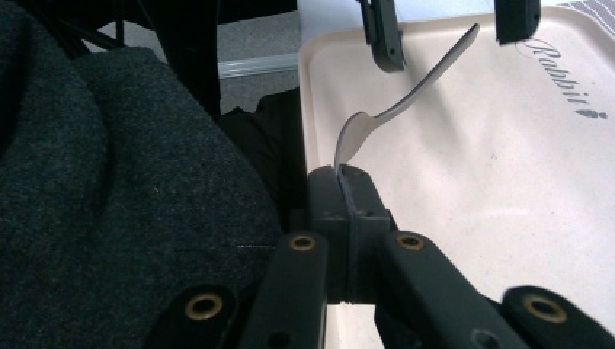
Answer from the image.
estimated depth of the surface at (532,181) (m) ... 0.212
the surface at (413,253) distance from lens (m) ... 0.070
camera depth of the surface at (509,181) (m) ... 0.214
